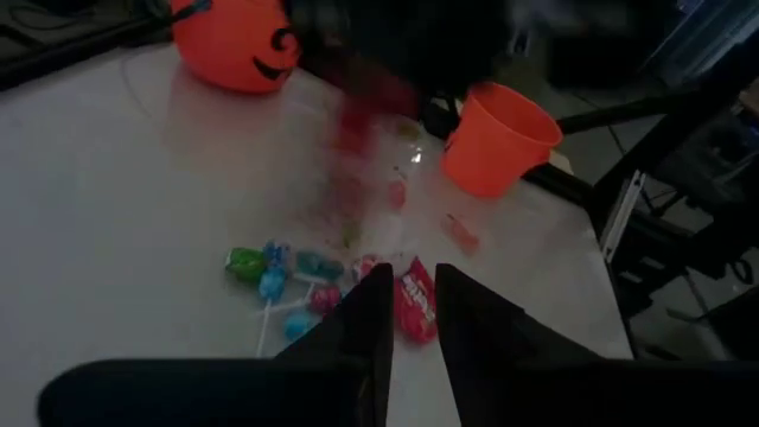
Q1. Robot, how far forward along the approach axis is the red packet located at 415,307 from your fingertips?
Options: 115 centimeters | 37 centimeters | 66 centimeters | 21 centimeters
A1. 21 centimeters

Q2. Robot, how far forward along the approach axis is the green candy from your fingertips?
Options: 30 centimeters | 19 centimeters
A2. 19 centimeters

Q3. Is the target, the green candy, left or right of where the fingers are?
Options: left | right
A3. left

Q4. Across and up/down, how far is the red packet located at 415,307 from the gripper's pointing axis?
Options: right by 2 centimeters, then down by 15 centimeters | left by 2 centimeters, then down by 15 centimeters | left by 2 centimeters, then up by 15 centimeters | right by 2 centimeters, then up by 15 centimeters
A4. right by 2 centimeters, then down by 15 centimeters

